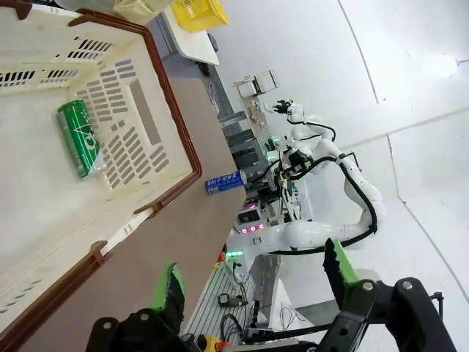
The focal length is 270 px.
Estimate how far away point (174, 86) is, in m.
0.857
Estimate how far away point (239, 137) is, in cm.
309.3
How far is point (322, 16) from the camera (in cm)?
339.6
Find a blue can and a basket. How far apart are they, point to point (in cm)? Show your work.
Blue can: pixel (233, 180), depth ≈ 85.8 cm
Basket: pixel (62, 220), depth ≈ 34.8 cm
Difference in the image plane ≈ 27.0 cm
Depth difference = 85.8 − 34.8 = 51.0 cm
Distance = √(difference in the image plane² + depth difference²) = √(27.0² + 51.0²) = 57.7 cm
